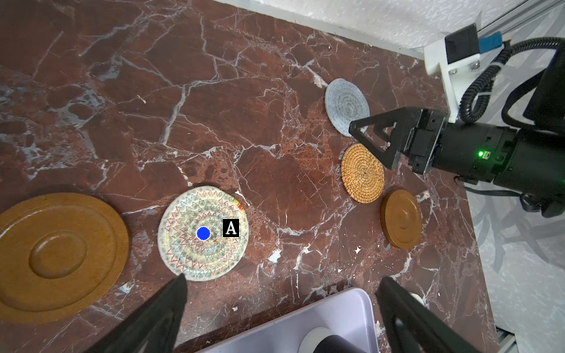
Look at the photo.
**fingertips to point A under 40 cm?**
Yep

